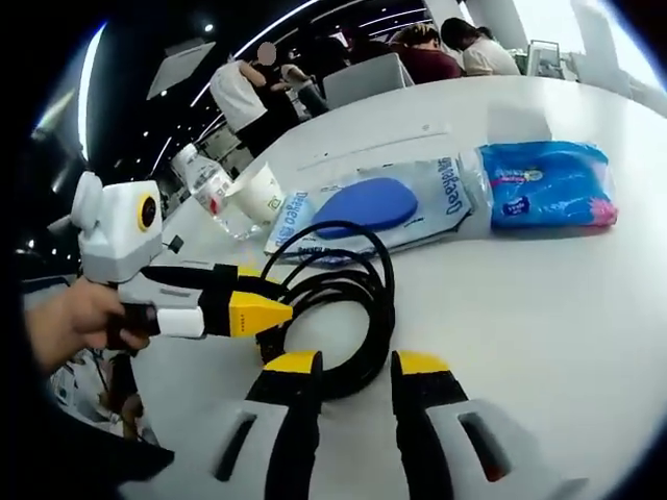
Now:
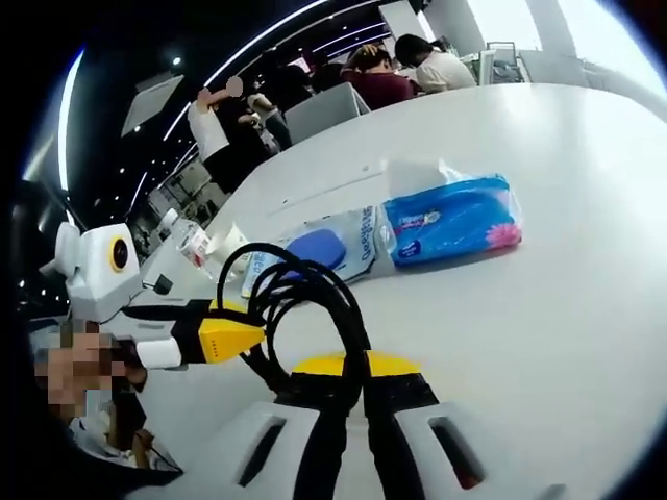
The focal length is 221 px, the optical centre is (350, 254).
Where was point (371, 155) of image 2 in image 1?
[429, 117]
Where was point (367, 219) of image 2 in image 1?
[447, 169]
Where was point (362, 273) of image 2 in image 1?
[446, 231]
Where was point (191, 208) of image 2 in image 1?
hidden
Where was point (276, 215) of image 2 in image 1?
[315, 167]
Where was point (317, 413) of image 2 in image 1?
on the gripper
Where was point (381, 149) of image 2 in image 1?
[440, 113]
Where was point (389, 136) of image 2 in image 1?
[446, 104]
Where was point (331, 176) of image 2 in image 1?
[383, 133]
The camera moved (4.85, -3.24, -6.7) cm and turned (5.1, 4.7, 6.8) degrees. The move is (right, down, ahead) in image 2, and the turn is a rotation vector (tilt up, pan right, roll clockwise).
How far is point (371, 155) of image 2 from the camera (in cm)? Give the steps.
In image 1: (429, 117)
Lens distortion: too large to triangulate
Depth: about 46.3 cm
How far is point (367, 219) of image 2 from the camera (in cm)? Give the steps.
In image 1: (447, 169)
Lens distortion: too large to triangulate
Depth: about 29.1 cm
